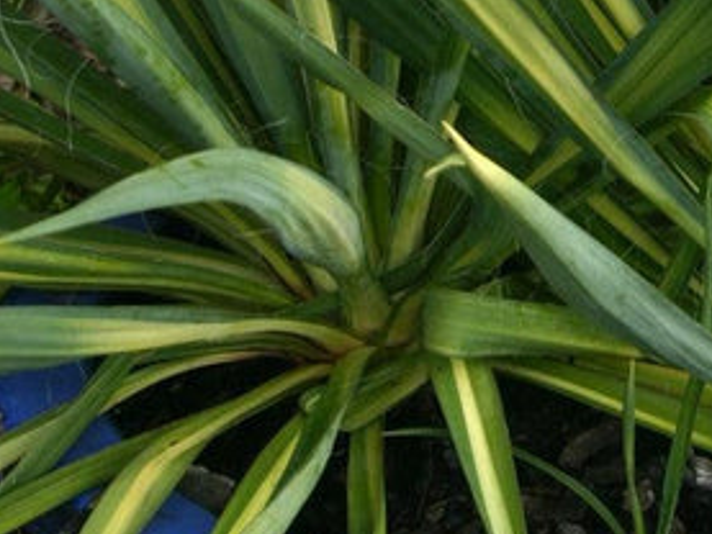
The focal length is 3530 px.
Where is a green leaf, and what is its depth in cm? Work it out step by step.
Position in the image: (230, 186)
Opposite edges: (8, 234), (358, 214)
Size in the image = sqrt((358 - 8)**2 + (234 - 214)**2) = 351 px
True size ~ 12.8 cm
Distance from the camera = focal length * true size / size in the image = 3530 * 12.8 / 351 = 128.7 cm
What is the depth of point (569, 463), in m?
1.501
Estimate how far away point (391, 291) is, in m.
1.456
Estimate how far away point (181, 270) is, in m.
1.442
